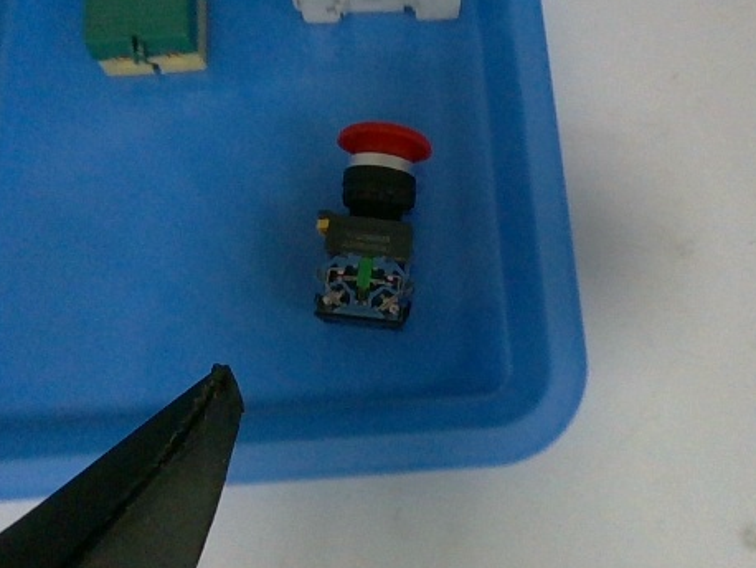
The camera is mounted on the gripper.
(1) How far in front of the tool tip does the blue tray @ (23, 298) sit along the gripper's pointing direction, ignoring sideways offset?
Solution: 13.4 centimeters
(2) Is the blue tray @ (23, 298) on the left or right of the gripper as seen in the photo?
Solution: left
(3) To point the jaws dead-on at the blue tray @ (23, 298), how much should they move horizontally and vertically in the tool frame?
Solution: 17.1 centimeters left; 7.9 centimeters down
